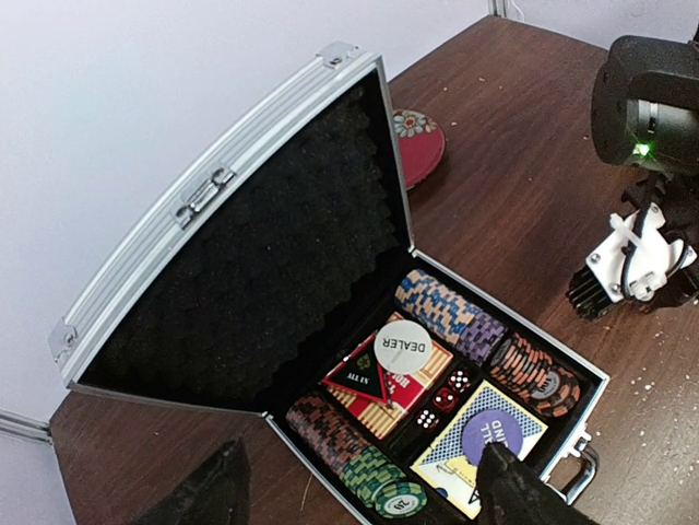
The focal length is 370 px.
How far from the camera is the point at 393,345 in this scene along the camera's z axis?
295mm

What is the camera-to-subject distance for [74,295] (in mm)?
402

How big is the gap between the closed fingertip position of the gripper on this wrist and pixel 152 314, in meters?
0.125

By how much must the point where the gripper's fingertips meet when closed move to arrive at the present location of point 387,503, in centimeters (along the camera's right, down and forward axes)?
(2.0, 11.9, 14.7)

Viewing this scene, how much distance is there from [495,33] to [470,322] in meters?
0.558

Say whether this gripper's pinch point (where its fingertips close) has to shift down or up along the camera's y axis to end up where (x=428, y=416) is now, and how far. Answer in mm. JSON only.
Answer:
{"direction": "down", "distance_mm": 60}

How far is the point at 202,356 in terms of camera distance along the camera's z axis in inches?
8.25

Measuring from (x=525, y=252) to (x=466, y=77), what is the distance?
1.046ft

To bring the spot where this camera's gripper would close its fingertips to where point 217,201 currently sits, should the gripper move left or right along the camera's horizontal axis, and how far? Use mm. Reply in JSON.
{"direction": "left", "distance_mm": 56}

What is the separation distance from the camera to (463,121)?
0.444 meters

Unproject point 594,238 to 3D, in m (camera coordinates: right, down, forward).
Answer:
(0.235, -0.035, 0.315)

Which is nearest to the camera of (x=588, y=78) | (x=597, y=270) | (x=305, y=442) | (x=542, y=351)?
(x=597, y=270)

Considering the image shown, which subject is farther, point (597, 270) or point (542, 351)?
point (542, 351)

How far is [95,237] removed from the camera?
1.275ft

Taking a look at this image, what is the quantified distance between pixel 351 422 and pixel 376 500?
2.71 inches

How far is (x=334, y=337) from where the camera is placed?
0.312 m

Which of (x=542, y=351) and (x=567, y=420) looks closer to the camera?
(x=567, y=420)

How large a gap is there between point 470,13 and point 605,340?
63.3cm

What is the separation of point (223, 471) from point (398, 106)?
1.707 feet

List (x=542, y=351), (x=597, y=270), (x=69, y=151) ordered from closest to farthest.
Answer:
1. (x=597, y=270)
2. (x=542, y=351)
3. (x=69, y=151)

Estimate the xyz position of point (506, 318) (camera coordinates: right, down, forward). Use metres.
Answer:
(0.121, 0.037, 0.284)

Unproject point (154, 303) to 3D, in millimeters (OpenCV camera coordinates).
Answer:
(-97, 14, 156)

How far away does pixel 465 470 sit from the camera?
0.240 meters

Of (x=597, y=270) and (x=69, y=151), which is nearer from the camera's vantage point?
(x=597, y=270)

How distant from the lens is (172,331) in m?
0.178

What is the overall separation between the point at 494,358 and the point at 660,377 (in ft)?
0.533

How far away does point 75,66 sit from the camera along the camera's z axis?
265 mm
